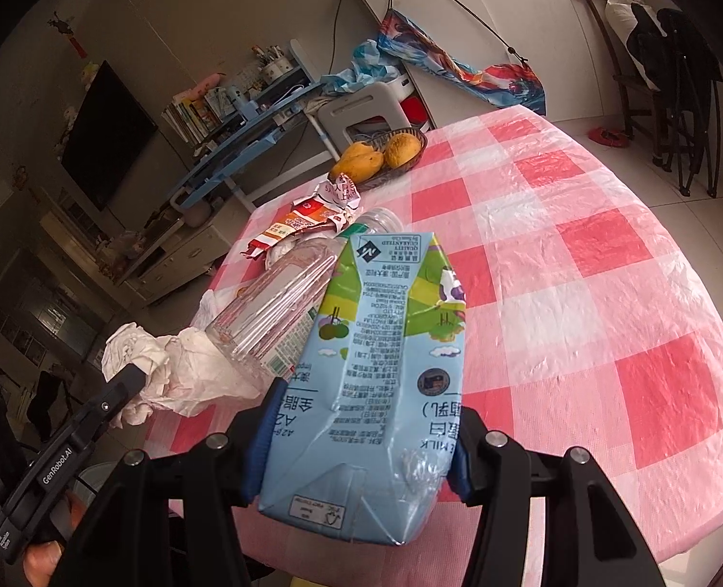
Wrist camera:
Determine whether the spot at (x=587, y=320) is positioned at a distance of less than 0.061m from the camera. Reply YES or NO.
NO

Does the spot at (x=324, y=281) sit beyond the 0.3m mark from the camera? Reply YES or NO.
NO

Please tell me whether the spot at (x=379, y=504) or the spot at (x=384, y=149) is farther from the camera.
the spot at (x=384, y=149)

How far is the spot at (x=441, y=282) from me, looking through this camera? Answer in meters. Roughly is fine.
0.11m

